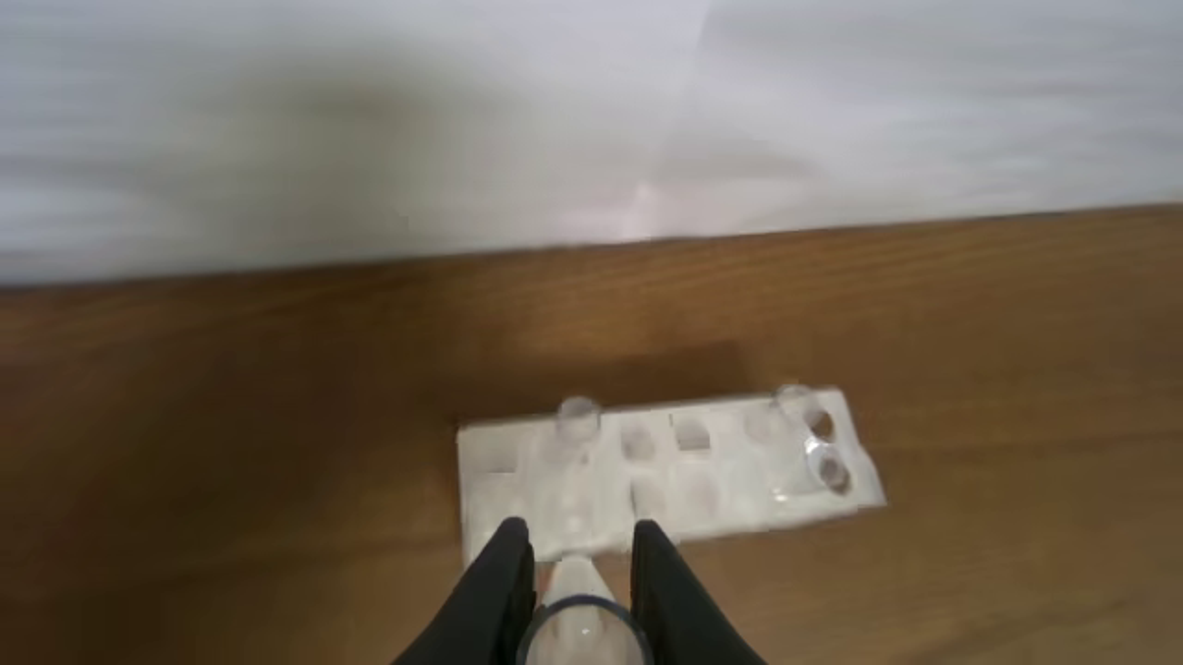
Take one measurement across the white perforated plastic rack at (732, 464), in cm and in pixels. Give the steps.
Real size ≈ 17.4 cm
Edges: (463, 492), (857, 437)
Apparent size = √((857 - 463)² + (492 - 437)²) = 398 px
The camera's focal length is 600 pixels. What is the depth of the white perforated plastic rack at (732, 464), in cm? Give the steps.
Depth = focal length × real size / apparent size = 600 × 17.4 / 398 = 26.2 cm
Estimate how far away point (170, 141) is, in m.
0.26
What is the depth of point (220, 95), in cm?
24.0
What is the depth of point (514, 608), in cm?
8.1
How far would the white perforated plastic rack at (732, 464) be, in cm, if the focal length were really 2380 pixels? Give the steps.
Depth = focal length × real size / apparent size = 2380 × 17.4 / 398 = 104.1 cm
